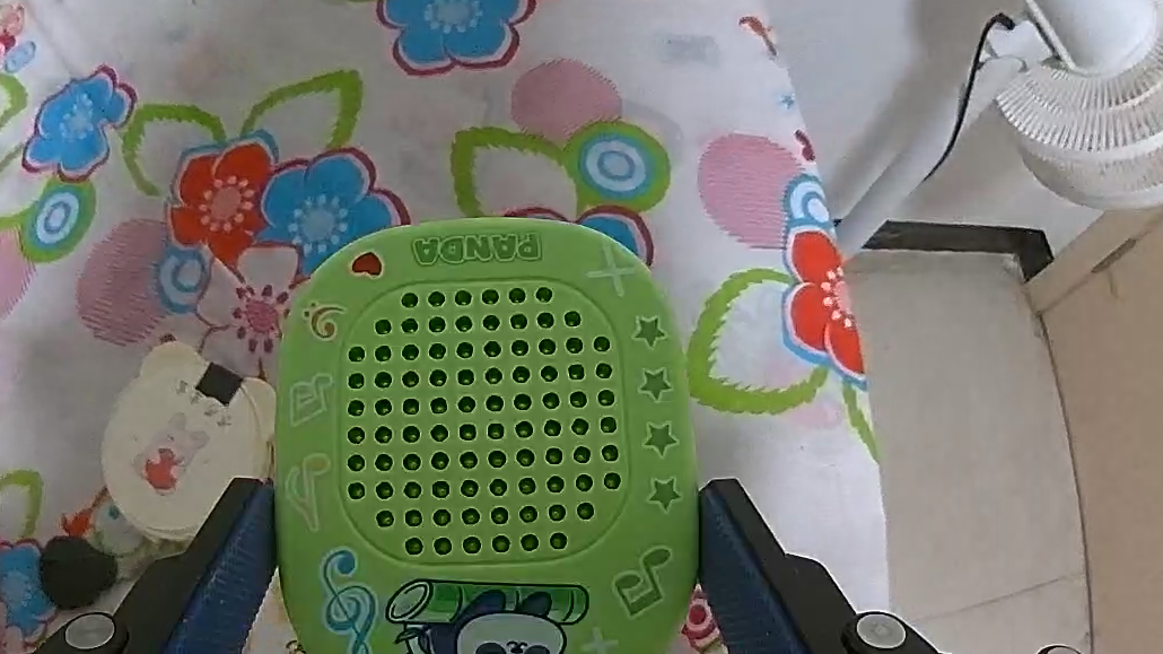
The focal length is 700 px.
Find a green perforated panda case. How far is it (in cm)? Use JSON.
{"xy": [488, 473], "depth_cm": 11.2}
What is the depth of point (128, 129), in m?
0.329
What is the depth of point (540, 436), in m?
0.114
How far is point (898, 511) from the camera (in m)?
0.931
